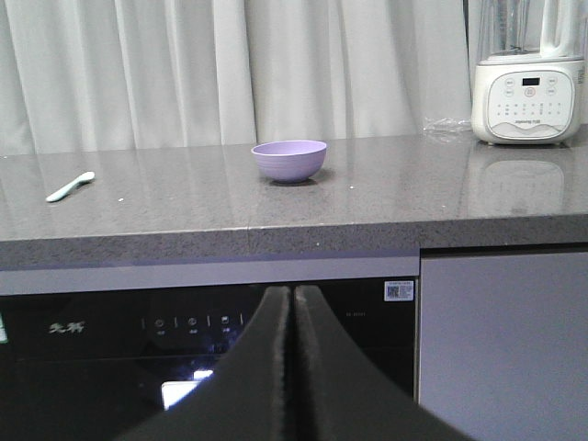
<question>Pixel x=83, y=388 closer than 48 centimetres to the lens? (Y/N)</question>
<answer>N</answer>
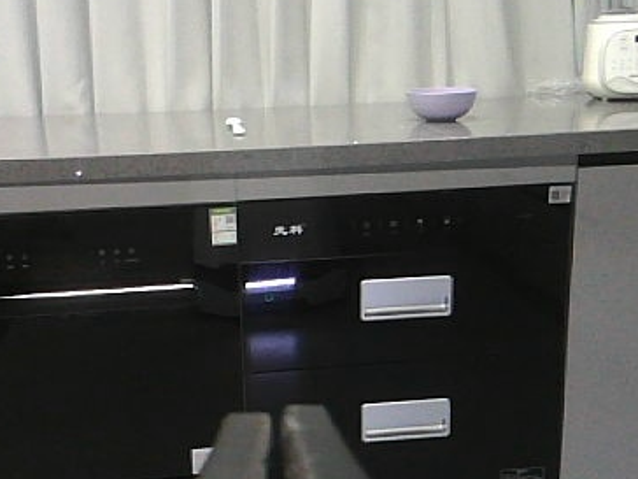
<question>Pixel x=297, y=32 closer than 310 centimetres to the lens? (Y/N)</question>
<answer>Y</answer>
